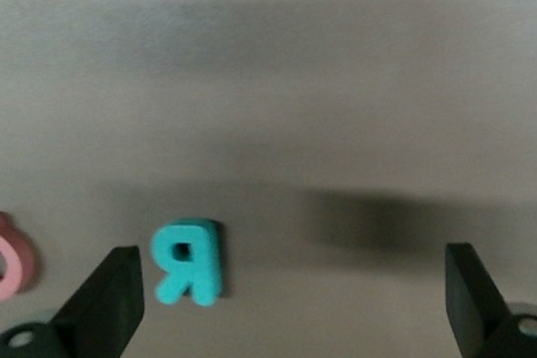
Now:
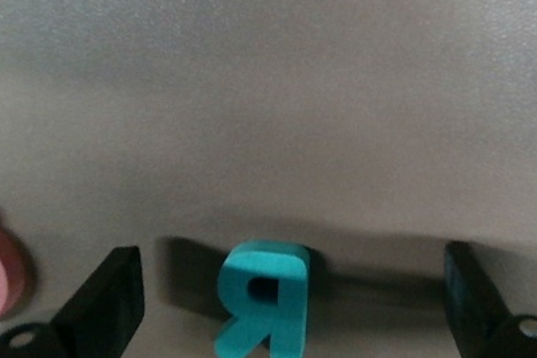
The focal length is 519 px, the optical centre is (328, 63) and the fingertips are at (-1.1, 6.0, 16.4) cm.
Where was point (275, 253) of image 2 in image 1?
[186, 225]
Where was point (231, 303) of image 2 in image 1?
[163, 263]
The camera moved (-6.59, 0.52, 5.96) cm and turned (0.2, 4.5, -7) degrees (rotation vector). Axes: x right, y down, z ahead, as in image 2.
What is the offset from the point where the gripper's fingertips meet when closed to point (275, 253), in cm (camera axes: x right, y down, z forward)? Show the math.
Match in image 1: (186, 225)
Lens distortion: small
Corrected for the turn = (186, 225) rotated by (-0.2, -4.5, 7) degrees = (121, 210)
Disparity in x = 121 - 275 = -154 px
Pixels from centre = 121 - 328 = -207 px
Depth = (focal length · move right - pixels from centre · move ahead) / disparity = (519 · (-6.59) - (-207) · 5.96) / (-154) = (-3420.21 - (-1233.72)) / (-154) = -2186.49 / (-154) = 14.2 cm
Right of the camera = (x - centre x) · depth / focal length = (275 - 328) · 14.2 / 519 = -1.5 cm
Down from the camera = (y - centre y) · depth / focal length = (253 - 63) · 14.2 / 519 = 5.2 cm
Offset = (right, down, depth) - fingertips = (-1.5, 5.2, 14.2) - (-1.1, 6.0, 16.4) = (-0.4, -0.8, -2.2) cm
Between the fingers? yes
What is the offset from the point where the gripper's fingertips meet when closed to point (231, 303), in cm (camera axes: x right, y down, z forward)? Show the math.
Match in image 1: (163, 263)
Lens distortion: small
Corrected for the turn = (163, 263) rotated by (-0.2, -4.5, 7) degrees = (92, 246)
Disparity in x = 92 - 231 = -139 px
Pixels from centre = 92 - 328 = -236 px
Depth = (focal length · move right - pixels from centre · move ahead) / disparity = (519 · (-6.59) - (-236) · 5.96) / (-139) = (-3420.21 - (-1406.56)) / (-139) = -2013.65 / (-139) = 14.5 cm
Right of the camera = (x - centre x) · depth / focal length = (231 - 328) · 14.5 / 519 = -2.7 cm
Down from the camera = (y - centre y) · depth / focal length = (303 - 63) · 14.5 / 519 = 6.7 cm
Offset = (right, down, depth) - fingertips = (-2.7, 6.7, 14.5) - (-1.1, 6.0, 16.4) = (-1.6, 0.7, -1.9) cm
Between the fingers? yes
